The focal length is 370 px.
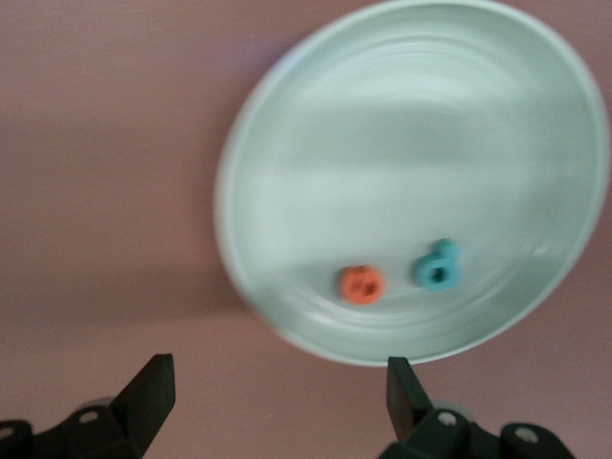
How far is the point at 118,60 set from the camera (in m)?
0.177

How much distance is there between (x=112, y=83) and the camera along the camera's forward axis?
0.181 m

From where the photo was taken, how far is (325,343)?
23.1cm

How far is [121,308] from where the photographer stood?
9.23 inches

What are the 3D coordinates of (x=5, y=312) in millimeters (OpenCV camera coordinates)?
(-191, 51, 231)

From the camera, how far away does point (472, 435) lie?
0.329 ft

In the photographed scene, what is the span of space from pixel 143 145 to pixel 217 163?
0.128 feet

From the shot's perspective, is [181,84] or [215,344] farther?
[215,344]

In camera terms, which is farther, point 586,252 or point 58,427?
point 586,252

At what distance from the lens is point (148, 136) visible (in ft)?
0.630

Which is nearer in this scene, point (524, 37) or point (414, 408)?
point (414, 408)

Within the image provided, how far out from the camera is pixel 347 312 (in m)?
0.235

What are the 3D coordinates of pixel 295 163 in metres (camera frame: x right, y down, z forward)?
(-0.007, -0.036, 0.195)

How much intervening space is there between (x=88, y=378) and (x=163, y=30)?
0.231m

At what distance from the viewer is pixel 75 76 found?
0.179 metres

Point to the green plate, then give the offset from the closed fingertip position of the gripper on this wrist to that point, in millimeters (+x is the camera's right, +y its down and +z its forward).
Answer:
[411,142], offset (66, -106, 32)

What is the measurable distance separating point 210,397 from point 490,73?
271 mm

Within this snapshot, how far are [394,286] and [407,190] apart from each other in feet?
0.204
